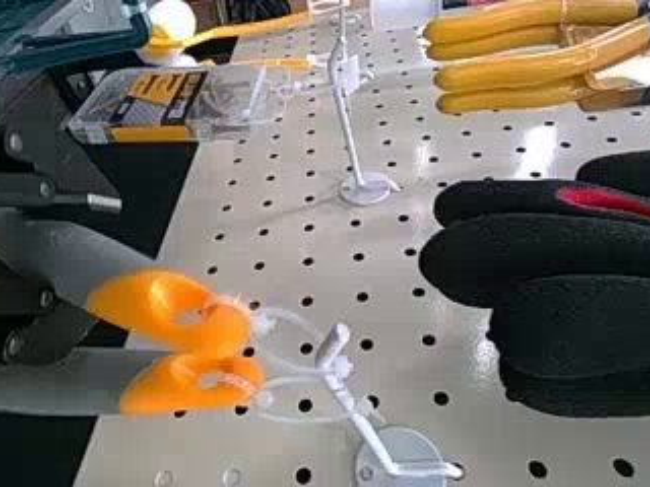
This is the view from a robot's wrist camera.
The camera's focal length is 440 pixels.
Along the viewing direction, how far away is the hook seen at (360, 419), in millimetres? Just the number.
129
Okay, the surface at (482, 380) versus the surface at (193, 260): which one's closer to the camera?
surface at (482, 380)
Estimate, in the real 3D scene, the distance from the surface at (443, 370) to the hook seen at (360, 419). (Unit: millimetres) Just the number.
82
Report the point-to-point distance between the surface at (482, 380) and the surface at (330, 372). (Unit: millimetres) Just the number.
113
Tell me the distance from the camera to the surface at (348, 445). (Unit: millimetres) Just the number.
180
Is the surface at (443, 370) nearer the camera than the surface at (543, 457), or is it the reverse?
surface at (543, 457)
